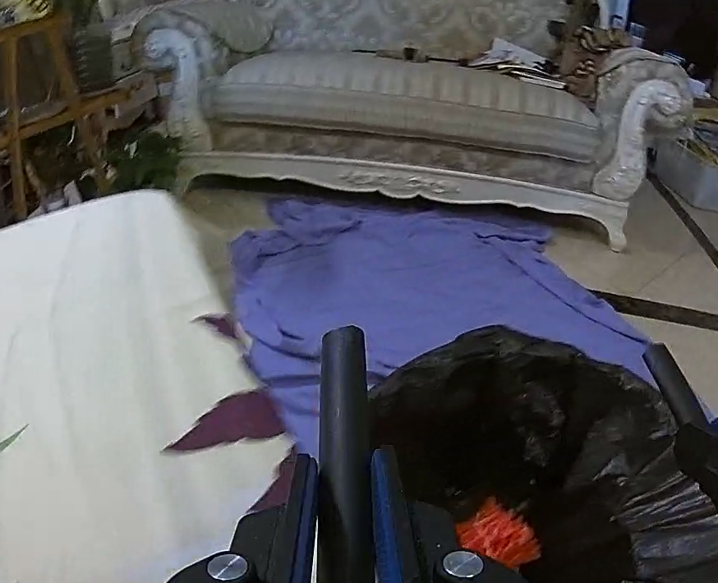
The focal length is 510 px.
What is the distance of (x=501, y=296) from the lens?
1.341m

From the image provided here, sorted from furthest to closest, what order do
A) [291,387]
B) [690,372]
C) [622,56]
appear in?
[622,56], [690,372], [291,387]

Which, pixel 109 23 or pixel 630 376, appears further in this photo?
pixel 109 23

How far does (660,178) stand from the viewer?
239.4cm

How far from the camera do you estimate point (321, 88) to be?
4.864 ft

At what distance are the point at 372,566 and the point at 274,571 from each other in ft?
0.111

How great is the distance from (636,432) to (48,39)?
1432 mm

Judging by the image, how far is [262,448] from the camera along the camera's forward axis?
0.604 feet

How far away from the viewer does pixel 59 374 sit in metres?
0.209

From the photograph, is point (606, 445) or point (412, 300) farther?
point (412, 300)

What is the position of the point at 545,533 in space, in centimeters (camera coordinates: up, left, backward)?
(-18.5, -14.8, -34.2)

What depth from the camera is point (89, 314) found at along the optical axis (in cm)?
24.5

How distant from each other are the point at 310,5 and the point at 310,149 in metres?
0.800

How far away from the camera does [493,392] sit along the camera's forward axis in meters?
0.344

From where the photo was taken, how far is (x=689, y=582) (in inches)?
8.29

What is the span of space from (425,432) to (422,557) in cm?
25.7

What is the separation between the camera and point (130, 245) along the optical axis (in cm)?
30.4

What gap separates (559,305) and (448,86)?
74.1cm

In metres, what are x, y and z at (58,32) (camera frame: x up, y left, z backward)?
(0.701, 0.764, -1.017)

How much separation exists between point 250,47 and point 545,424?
180.3cm

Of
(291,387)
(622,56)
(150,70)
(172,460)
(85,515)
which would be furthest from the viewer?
(150,70)

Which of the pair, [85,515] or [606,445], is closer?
[85,515]

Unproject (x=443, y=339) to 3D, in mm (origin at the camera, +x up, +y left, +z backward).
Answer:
(-112, -200, -1183)
